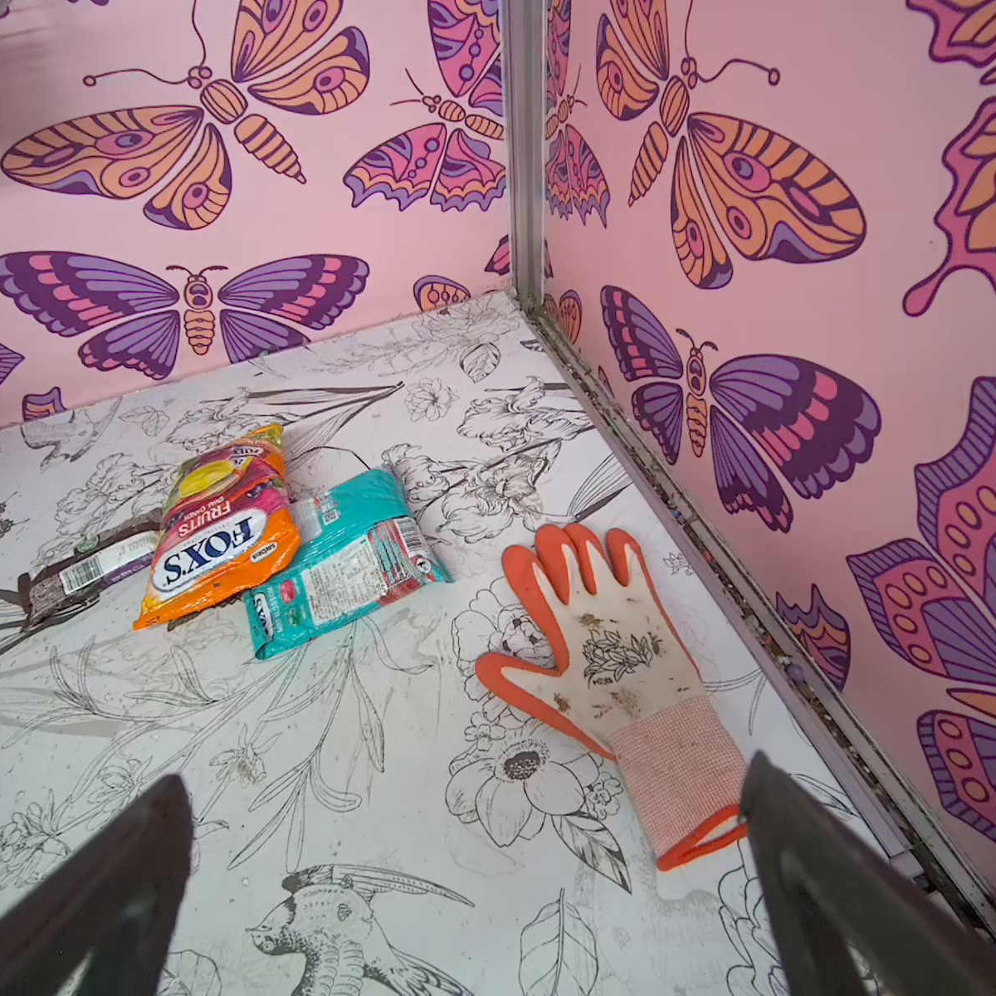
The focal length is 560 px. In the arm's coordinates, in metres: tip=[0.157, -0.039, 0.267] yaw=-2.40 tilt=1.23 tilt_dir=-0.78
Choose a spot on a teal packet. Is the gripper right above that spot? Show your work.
Teal packet: pixel (367, 562)
Going straight down, the gripper lands at: (532, 971)
Error right in the picture ≈ -0.103 m
Error up in the picture ≈ 0.228 m
Picture right, in the arm's axes = (cos(yaw), sin(yaw)) = (cos(-2.40), sin(-2.40)) = (-0.737, -0.675)
Picture up, in the arm's axes = (-sin(yaw), cos(yaw)) = (0.675, -0.737)
Move = error right · picture right + error up · picture up = -0.103 · (-0.737, -0.675) + 0.228 · (0.675, -0.737) = (0.230, -0.099) m
Goal = tip + move = (0.157, -0.039) + (0.230, -0.099) = (0.387, -0.138) m
Distance to move = √(0.230² + (-0.099)²) = 0.250 m
Lined up (within 0.02 m)? 0.250 ≥ 0.02, so no
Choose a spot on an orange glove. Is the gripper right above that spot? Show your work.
Orange glove: pixel (622, 696)
Going straight down, the gripper lands at: (532, 971)
Error right in the picture ≈ 0.069 m
Error up in the picture ≈ 0.124 m
Picture right, in the arm's axes = (cos(yaw), sin(yaw)) = (cos(-2.40), sin(-2.40)) = (-0.737, -0.675)
Picture up, in the arm's axes = (-sin(yaw), cos(yaw)) = (0.675, -0.737)
Move = error right · picture right + error up · picture up = 0.069 · (-0.737, -0.675) + 0.124 · (0.675, -0.737) = (0.033, -0.138) m
Goal = tip + move = (0.157, -0.039) + (0.033, -0.138) = (0.190, -0.177) m
Distance to move = √(0.033² + (-0.138)²) = 0.142 m
Lined up (within 0.02 m)? 0.142 ≥ 0.02, so no
